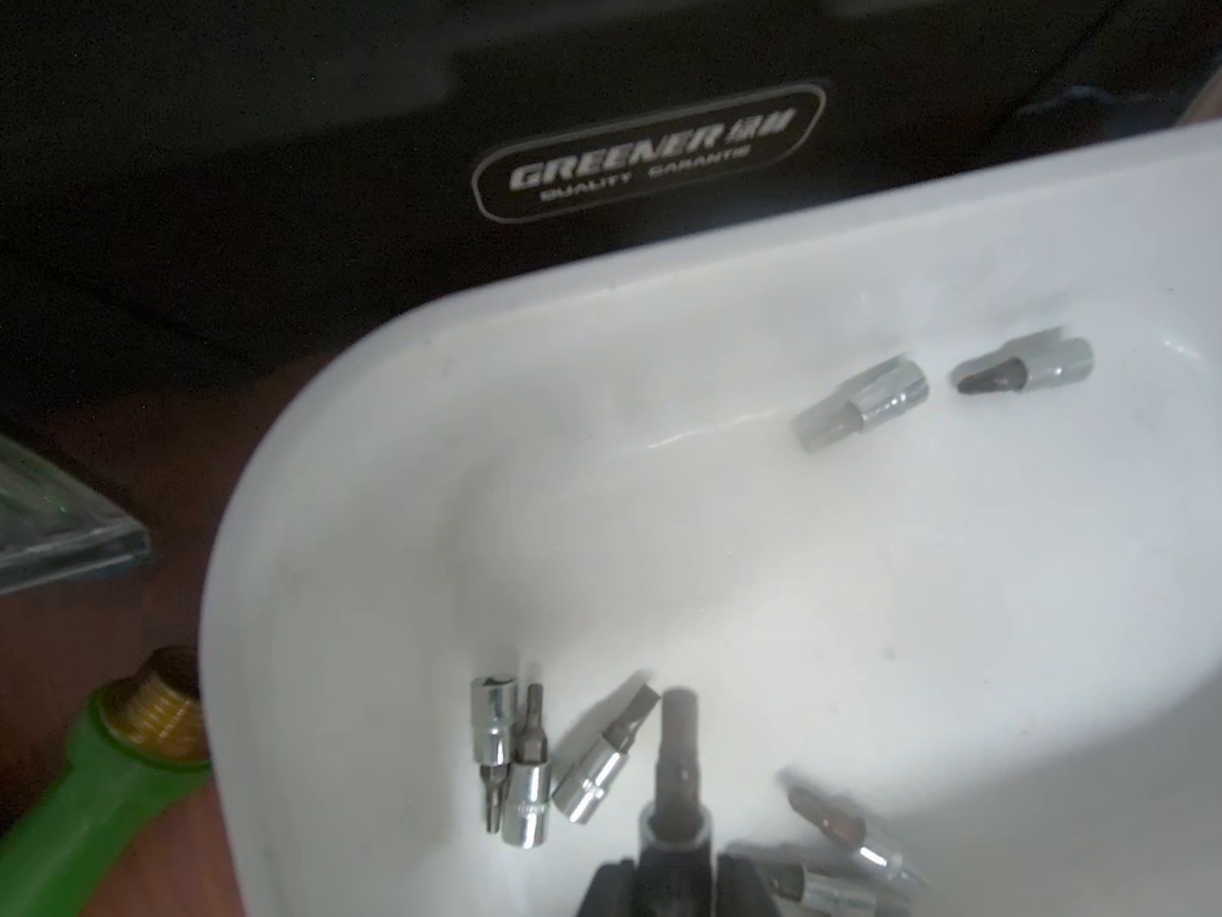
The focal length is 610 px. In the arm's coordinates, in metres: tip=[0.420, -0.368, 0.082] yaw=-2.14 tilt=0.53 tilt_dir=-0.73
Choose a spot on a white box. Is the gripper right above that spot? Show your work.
White box: at (1000, 586)
Where the gripper would land: (681, 877)
Gap right in the image ≈ 0.091 m
Gap up in the image ≈ 0.040 m
Image right, in the arm's axes = (cos(yaw), sin(yaw)) = (cos(-2.14), sin(-2.14)) = (-0.539, -0.842)
Image up, in the arm's axes = (-sin(yaw), cos(yaw)) = (0.842, -0.539)
Move = gap right × image right + gap up × image up = 0.091 × (-0.539, -0.842) + 0.040 × (0.842, -0.539) = (-0.015, -0.098) m
Target = tip + move = (0.420, -0.368) + (-0.015, -0.098) = (0.405, -0.466) m
Length of the move = √((-0.015)² + (-0.098)²) = 0.099 m
Lined up (within 0.02 m)? 0.099 ≥ 0.02, so no
